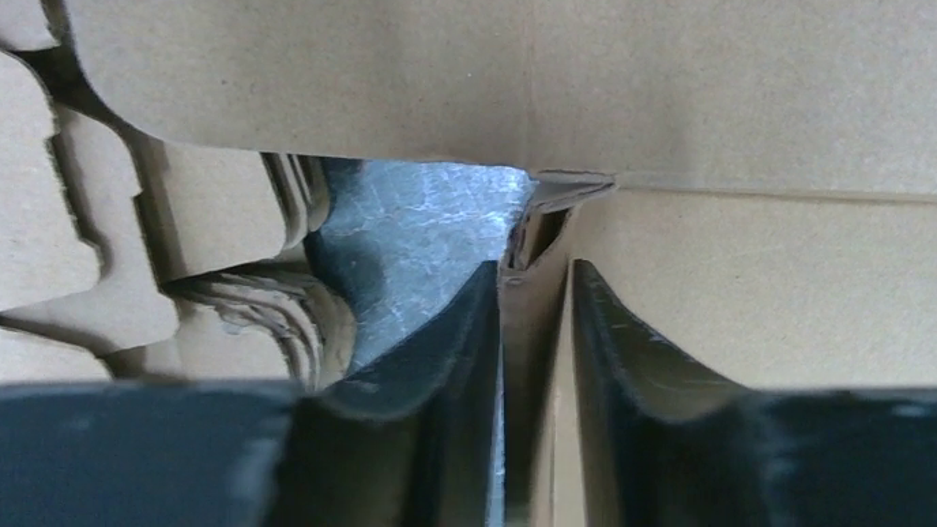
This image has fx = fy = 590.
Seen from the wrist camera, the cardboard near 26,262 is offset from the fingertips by 132 mm left.
